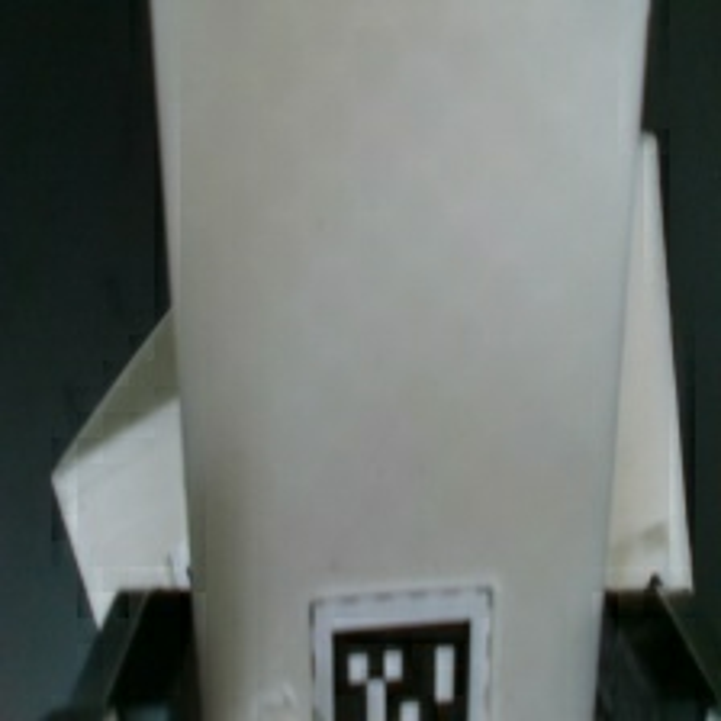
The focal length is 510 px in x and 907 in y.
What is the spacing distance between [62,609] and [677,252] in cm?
31.8

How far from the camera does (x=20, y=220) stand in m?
0.23

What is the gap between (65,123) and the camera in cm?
22.5

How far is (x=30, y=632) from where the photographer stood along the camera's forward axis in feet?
0.88

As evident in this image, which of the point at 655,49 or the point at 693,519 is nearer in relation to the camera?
the point at 655,49

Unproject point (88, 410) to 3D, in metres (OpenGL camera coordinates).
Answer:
(-0.134, -0.015, -0.247)

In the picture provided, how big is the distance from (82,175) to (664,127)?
0.848 feet

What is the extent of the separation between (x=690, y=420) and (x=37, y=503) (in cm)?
32.3

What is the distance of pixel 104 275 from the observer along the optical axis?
23.6 cm

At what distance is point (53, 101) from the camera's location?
22.4 cm

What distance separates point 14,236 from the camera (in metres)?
0.23

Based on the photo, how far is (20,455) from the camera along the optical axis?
252mm

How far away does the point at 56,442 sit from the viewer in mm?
250

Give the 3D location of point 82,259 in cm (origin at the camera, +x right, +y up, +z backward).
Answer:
(-13.1, 2.5, -23.5)

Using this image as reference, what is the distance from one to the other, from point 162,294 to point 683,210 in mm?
239

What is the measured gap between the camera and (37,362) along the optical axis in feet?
0.80

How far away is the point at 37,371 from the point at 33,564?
6.0 centimetres

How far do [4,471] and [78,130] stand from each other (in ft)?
0.35

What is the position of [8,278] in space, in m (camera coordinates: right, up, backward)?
(-0.167, 0.020, -0.237)
